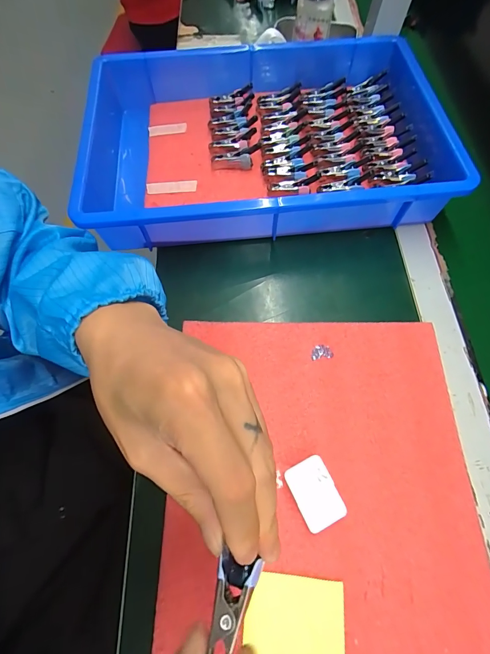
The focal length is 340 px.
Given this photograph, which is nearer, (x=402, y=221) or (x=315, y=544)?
(x=315, y=544)

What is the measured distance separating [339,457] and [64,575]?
0.310 metres

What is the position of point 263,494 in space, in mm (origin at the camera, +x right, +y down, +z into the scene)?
(9, 77, 170)

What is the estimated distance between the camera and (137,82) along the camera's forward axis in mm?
465

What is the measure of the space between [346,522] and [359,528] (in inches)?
0.42

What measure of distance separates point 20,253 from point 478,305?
672 millimetres

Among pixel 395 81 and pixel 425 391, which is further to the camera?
pixel 395 81

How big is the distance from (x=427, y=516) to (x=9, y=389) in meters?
0.377

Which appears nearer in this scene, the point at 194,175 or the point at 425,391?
the point at 425,391

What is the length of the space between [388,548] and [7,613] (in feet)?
1.142

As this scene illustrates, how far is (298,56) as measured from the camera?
460mm

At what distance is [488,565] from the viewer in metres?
0.299

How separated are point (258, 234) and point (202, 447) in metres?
0.308

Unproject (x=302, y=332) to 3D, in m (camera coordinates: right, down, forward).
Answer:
(0.061, 0.004, 0.368)

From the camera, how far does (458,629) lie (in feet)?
0.928

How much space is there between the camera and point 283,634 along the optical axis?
1.131 ft

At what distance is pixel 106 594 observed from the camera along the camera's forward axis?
41.2 centimetres

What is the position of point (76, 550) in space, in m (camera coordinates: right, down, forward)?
(-0.180, 0.236, 0.392)

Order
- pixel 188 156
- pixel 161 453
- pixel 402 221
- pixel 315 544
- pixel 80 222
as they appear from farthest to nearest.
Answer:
pixel 188 156
pixel 402 221
pixel 80 222
pixel 315 544
pixel 161 453

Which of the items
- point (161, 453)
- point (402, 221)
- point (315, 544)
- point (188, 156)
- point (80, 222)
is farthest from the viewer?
point (188, 156)

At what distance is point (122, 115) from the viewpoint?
0.499m

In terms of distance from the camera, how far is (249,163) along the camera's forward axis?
43.9cm

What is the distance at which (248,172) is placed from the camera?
0.445m
